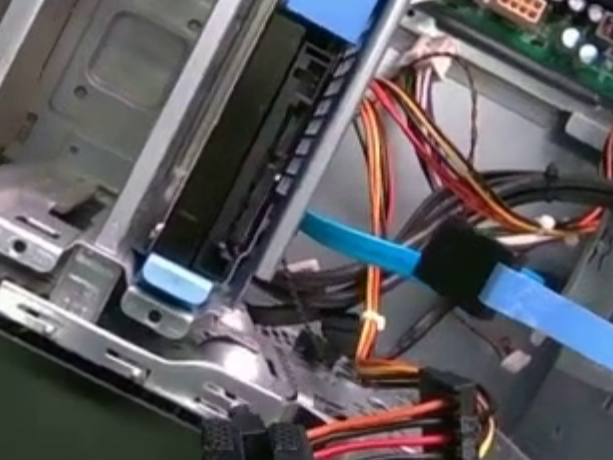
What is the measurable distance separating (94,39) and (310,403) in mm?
202

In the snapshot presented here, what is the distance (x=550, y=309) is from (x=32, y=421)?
0.11 metres

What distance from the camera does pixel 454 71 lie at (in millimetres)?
349

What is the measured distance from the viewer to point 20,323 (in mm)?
175

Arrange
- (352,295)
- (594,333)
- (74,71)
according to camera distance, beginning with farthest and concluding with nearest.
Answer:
(74,71) → (352,295) → (594,333)

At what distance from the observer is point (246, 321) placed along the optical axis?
280 millimetres

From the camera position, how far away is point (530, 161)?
36.0 cm

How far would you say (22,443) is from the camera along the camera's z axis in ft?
0.57

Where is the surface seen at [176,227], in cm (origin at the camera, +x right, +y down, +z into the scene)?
(-3.2, -0.1, 19.2)

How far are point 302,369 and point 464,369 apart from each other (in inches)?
5.34

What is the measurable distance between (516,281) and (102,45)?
0.24 metres

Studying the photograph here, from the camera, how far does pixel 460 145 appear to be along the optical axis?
0.35 metres

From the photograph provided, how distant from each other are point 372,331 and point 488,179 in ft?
0.27

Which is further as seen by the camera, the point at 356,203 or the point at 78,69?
the point at 356,203

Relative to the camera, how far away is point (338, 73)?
0.661 feet

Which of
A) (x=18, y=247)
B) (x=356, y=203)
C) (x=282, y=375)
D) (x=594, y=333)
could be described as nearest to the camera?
(x=594, y=333)

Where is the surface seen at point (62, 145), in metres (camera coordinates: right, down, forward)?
(-0.105, -0.036, 0.330)

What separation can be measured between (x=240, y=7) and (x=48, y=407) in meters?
0.10

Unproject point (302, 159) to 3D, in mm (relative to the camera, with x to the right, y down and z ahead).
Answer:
(-1, -18, 201)

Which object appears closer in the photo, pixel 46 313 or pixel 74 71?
pixel 46 313

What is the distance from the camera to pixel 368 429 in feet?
0.60

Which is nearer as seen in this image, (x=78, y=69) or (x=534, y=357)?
(x=78, y=69)

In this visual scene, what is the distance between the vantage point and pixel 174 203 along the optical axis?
191 mm
